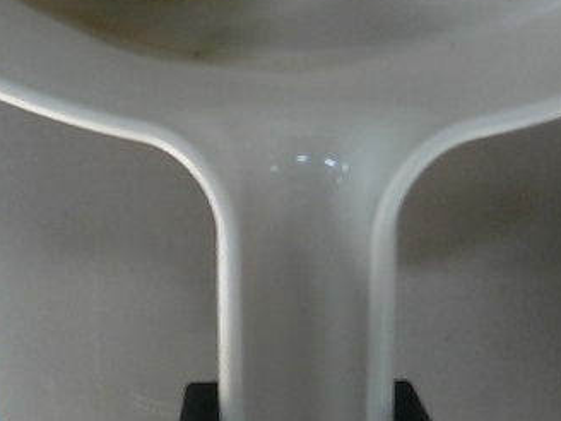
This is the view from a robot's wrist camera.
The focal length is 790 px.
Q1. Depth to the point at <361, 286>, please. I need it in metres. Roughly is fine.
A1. 0.14 metres

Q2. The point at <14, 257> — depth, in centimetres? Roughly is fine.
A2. 22 centimetres

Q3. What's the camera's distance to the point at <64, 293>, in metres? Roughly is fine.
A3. 0.22 metres

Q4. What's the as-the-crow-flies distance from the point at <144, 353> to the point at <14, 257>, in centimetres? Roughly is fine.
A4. 5 centimetres

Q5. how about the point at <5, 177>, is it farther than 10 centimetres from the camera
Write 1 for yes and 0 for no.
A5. 1

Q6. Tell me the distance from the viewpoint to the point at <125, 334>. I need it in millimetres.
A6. 218 millimetres

